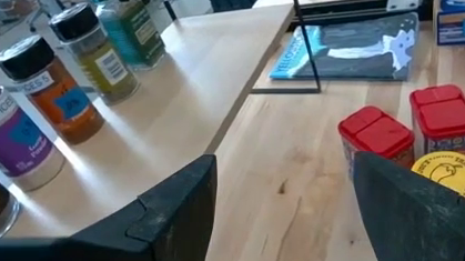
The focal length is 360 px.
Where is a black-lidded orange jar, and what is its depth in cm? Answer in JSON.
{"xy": [28, 62], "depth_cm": 32.6}
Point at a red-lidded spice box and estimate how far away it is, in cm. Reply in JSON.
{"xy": [445, 119], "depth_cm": 32.3}
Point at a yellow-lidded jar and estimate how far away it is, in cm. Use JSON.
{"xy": [445, 167], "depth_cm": 25.5}
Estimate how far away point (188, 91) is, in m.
0.37
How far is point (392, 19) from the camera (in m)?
0.61
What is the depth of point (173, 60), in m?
0.44
